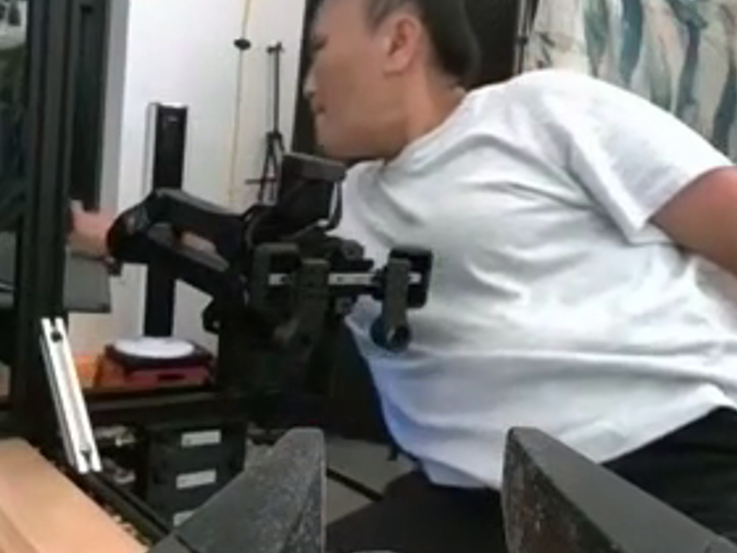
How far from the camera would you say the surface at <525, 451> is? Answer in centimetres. 9.9 centimetres
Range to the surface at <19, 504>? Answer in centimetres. 63.0 centimetres
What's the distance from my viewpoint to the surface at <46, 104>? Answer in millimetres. 743 millimetres
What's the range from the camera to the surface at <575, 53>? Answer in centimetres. 268.3 centimetres
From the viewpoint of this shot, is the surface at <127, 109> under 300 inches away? Yes
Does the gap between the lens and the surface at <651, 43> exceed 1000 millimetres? Yes
